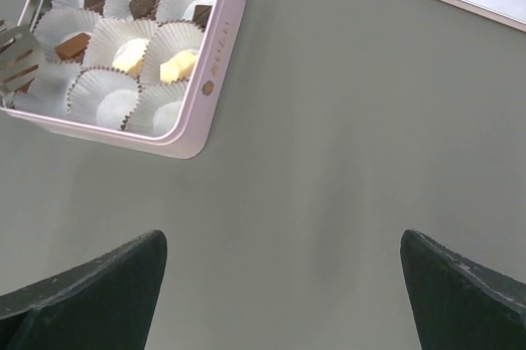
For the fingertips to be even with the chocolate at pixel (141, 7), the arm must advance 0.29 metres.
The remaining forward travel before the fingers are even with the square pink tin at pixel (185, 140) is 0.16 metres.
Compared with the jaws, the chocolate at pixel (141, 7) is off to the left.
